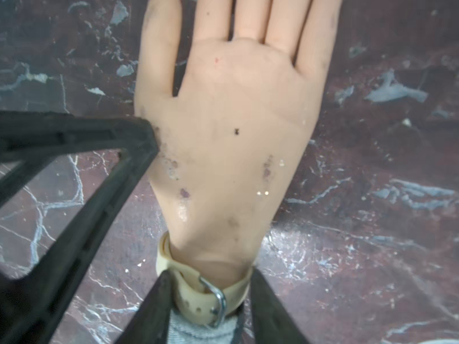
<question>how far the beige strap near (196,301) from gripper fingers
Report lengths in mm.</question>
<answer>12 mm</answer>
